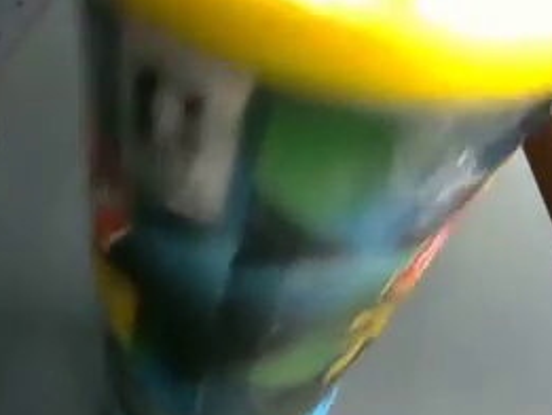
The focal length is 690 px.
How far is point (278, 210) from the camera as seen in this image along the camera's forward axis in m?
0.077

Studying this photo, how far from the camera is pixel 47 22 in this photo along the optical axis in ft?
1.176

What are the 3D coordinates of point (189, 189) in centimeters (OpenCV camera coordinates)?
(-1.0, -0.2, 7.8)

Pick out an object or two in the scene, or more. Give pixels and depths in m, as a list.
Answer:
- can (254,229): 0.080 m

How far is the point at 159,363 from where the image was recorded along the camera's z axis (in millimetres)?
119

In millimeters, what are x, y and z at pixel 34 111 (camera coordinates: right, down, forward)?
(-115, -46, 320)

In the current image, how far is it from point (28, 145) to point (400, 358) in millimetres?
184

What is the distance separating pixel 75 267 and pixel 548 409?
18.5cm

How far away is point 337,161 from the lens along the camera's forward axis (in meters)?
0.069

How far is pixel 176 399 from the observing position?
12.8cm

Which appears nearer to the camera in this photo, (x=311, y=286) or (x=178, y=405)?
(x=311, y=286)

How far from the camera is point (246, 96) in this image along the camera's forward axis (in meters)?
0.064

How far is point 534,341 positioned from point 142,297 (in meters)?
0.216

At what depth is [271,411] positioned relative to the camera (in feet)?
0.426

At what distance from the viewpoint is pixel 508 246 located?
12.06 inches

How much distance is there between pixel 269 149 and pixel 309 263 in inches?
0.85
